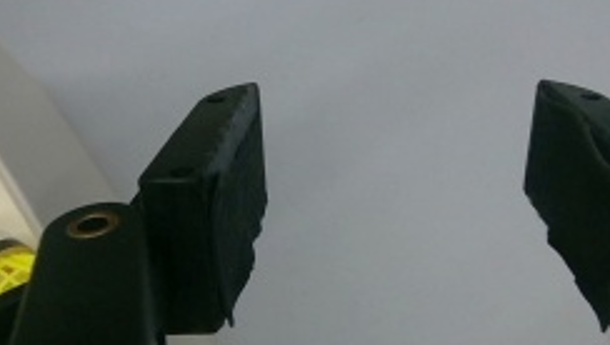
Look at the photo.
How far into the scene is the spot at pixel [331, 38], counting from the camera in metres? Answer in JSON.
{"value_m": 0.279}

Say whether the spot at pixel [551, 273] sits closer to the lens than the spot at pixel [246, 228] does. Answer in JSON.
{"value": false}

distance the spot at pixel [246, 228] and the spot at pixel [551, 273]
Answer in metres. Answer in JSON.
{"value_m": 0.213}

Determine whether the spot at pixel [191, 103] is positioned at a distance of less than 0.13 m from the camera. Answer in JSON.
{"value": false}

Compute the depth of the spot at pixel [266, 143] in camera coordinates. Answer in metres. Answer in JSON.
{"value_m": 0.266}

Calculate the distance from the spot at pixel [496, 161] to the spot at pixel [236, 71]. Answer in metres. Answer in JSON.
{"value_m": 0.139}

